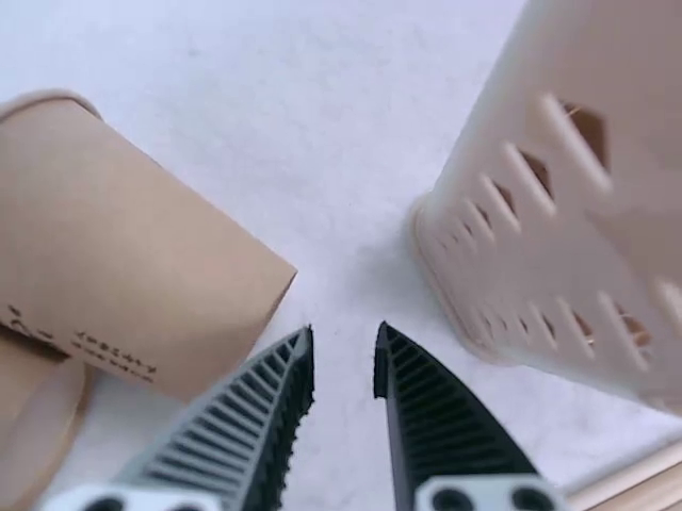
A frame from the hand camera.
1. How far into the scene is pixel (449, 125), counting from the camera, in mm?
Its depth is about 181 millimetres.
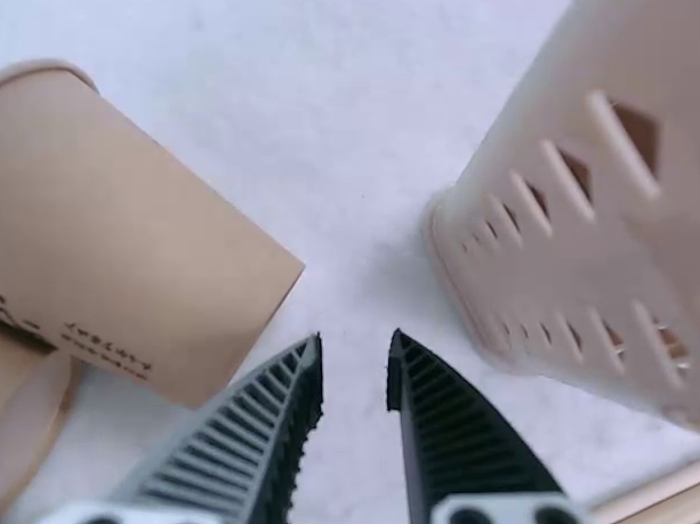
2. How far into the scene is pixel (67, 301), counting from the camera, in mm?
Its depth is about 122 millimetres.
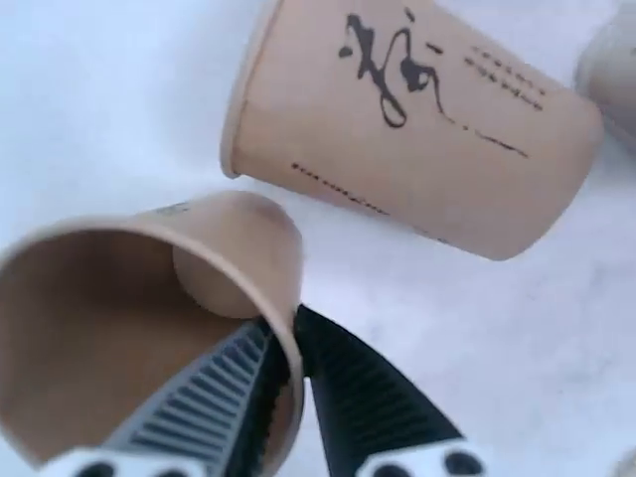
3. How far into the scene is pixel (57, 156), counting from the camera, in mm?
Its depth is about 178 millimetres.
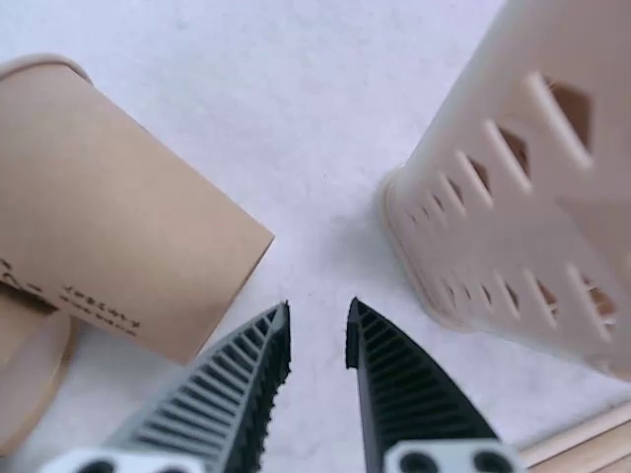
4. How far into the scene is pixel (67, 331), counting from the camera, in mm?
Its depth is about 165 millimetres.
